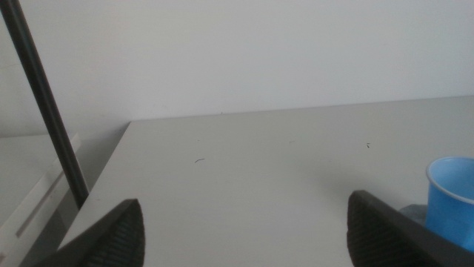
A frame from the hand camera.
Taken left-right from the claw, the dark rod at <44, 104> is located 24.4 centimetres to the left.
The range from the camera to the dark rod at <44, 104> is 42.2 centimetres.
